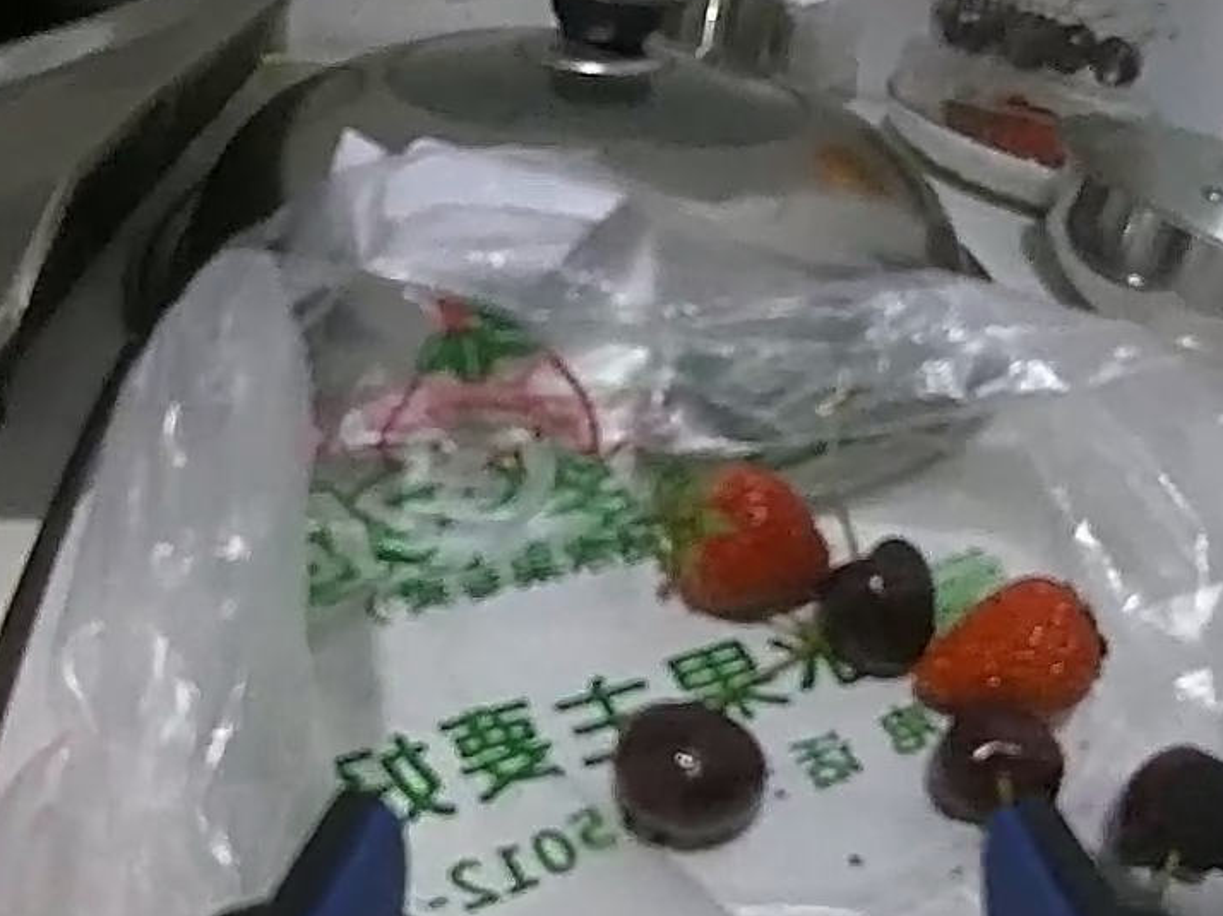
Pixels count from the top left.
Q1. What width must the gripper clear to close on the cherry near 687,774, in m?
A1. 0.028m.

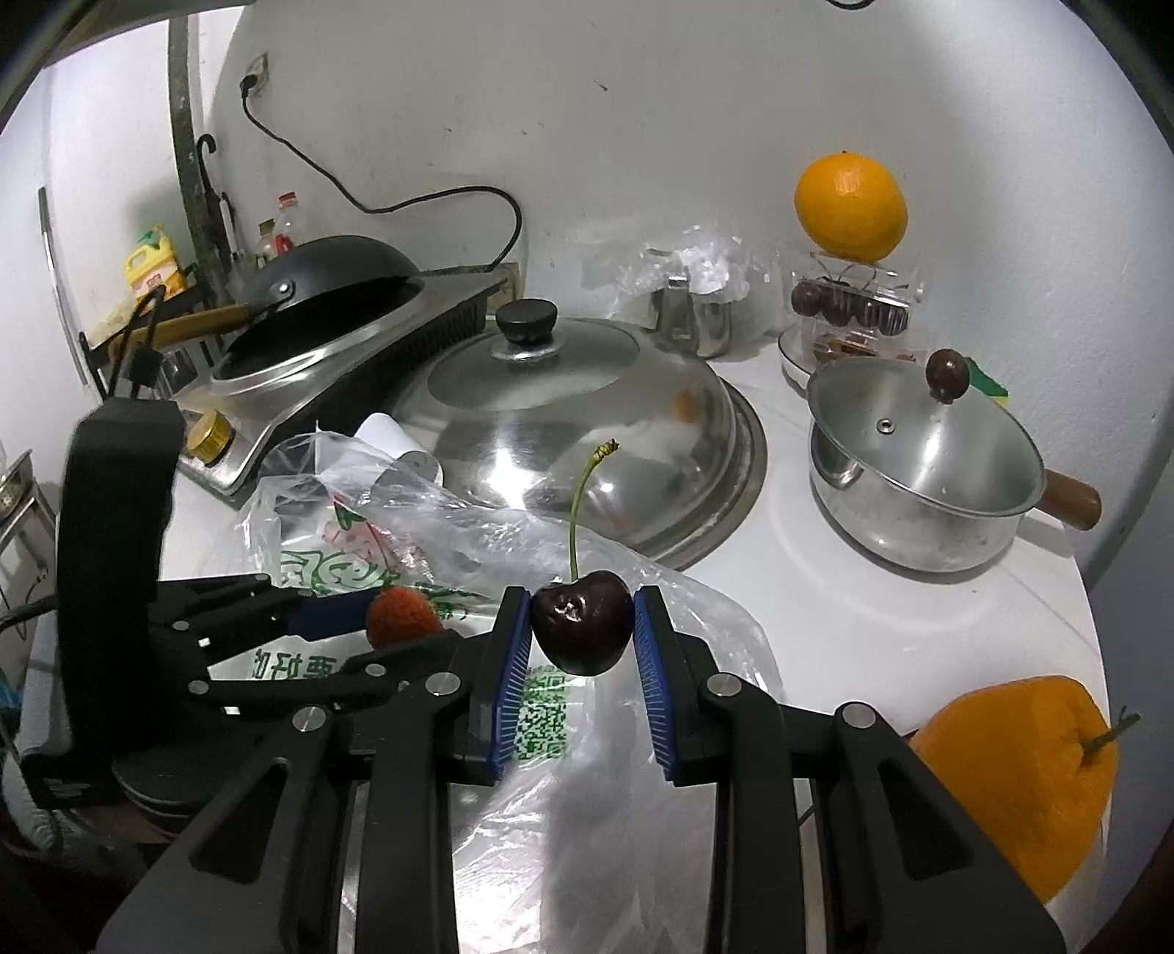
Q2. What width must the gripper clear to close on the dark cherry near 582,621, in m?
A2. 0.028m.

